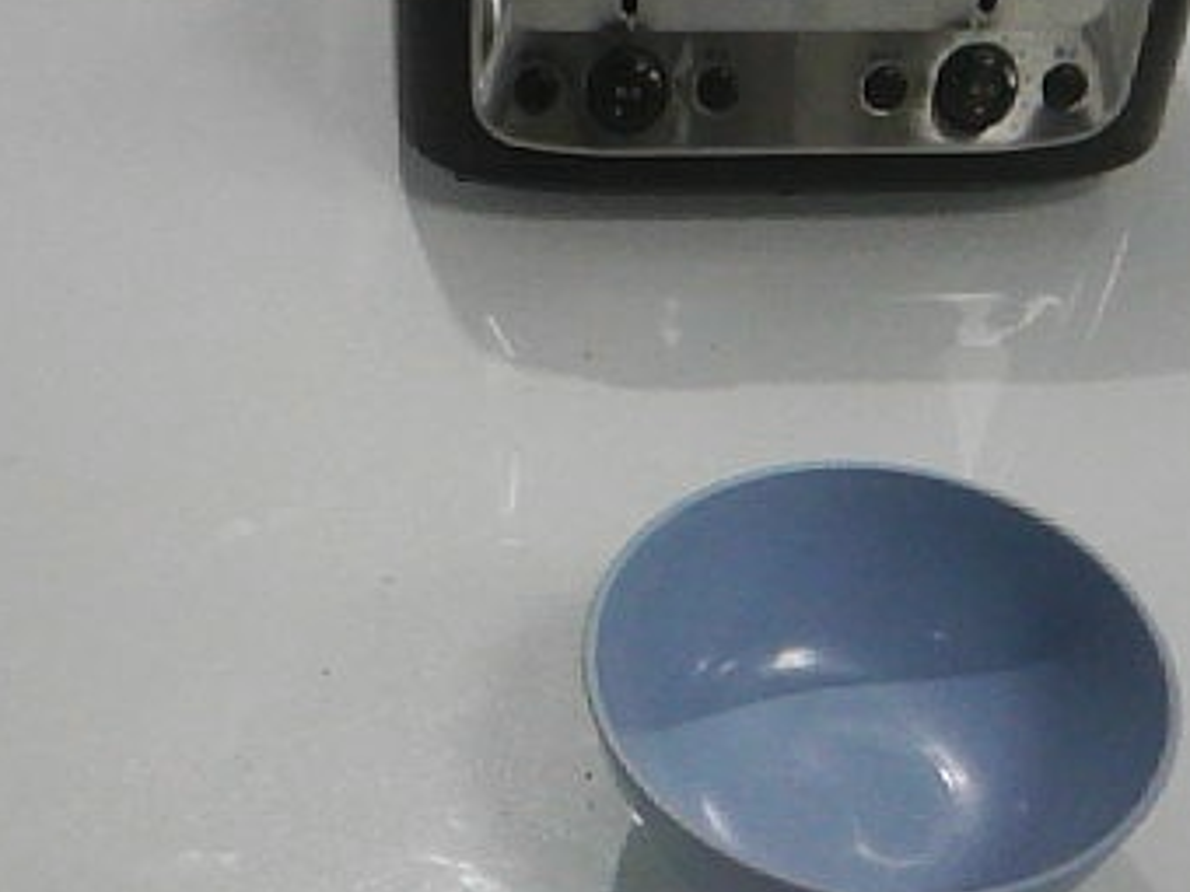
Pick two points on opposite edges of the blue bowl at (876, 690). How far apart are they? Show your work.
Real size ≈ 13.4 cm
Edges: (590, 632), (1170, 746)
Size in the image = √((1170 − 590)² + (746 − 632)²) = 591 px
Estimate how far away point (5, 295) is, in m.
0.566
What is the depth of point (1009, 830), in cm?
41.7
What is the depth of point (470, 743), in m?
0.446
